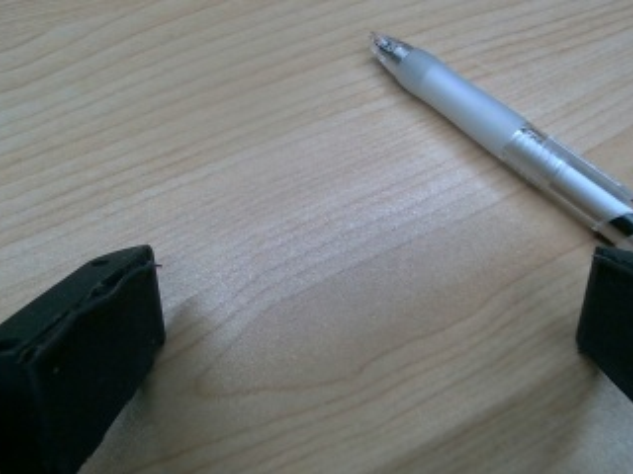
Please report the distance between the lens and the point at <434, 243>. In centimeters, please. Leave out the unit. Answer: 10.7
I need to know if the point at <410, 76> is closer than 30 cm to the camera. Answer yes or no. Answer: yes
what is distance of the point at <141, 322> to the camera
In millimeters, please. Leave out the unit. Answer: 78
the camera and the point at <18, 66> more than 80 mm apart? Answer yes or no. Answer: yes
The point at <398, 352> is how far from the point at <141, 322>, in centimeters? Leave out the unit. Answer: 5.4
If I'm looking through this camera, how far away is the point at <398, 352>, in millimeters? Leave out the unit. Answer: 95
